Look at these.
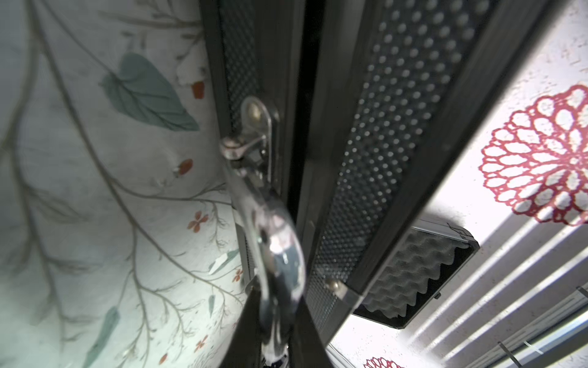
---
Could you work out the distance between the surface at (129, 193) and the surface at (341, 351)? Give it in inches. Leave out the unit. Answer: 38.5
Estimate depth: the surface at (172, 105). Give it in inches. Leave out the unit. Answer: 2.9
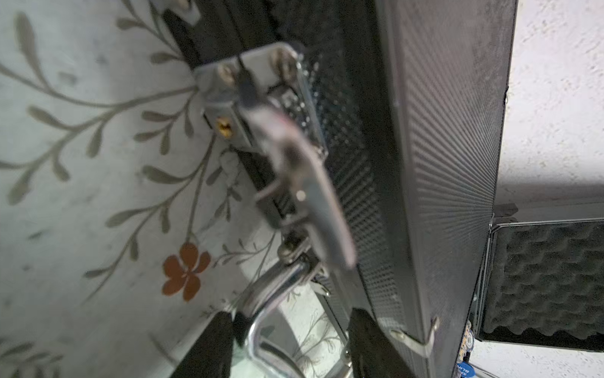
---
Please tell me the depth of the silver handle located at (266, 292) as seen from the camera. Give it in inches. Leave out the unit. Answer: 3.6
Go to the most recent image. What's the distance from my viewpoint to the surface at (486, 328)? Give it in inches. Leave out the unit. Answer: 20.8
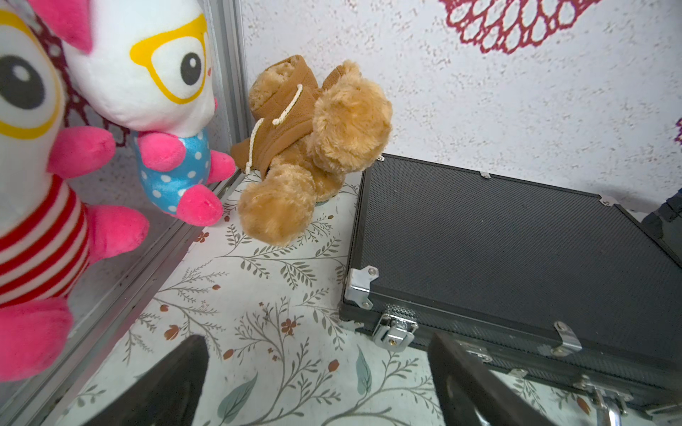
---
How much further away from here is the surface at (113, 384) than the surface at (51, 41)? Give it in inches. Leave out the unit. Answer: 1.0
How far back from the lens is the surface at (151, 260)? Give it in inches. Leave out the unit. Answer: 9.4
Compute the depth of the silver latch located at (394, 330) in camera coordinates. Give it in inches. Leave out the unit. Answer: 6.8
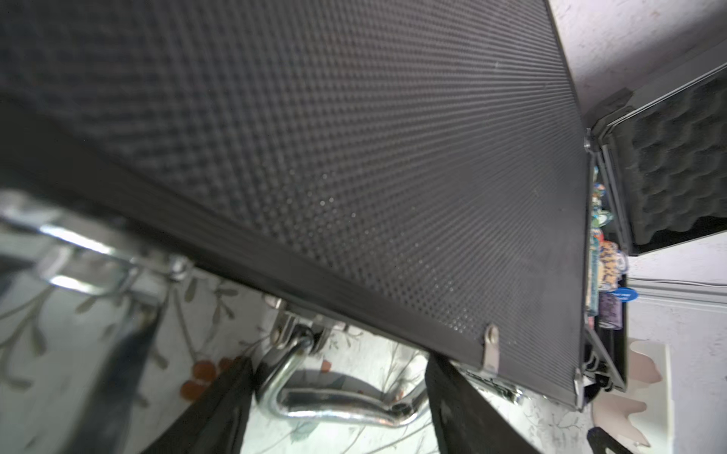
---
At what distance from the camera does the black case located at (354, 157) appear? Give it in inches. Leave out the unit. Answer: 2.3
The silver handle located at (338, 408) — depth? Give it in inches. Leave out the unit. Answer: 4.5
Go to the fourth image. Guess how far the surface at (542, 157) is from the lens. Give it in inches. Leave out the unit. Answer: 5.6
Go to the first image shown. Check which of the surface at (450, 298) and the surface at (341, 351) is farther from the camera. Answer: surface at (341, 351)
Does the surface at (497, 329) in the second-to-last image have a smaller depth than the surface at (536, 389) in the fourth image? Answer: no
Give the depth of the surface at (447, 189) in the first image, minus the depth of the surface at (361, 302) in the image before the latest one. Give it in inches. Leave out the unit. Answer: 9.4
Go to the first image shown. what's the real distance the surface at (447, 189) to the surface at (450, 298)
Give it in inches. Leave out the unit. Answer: 10.2
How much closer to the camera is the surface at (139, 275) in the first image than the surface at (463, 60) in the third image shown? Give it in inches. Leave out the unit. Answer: 9.3
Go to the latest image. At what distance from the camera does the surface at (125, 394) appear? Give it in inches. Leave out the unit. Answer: 2.9
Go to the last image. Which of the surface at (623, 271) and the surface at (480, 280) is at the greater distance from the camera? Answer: surface at (623, 271)
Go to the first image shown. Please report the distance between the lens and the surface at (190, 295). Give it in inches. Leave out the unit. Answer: 4.9
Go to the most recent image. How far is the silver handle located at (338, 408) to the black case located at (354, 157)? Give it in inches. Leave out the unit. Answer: 4.3
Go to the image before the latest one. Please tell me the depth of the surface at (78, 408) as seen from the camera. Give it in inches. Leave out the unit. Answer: 6.3
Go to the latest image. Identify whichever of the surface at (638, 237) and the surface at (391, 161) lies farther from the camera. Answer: surface at (638, 237)
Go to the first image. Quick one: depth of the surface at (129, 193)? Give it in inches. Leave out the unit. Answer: 2.9
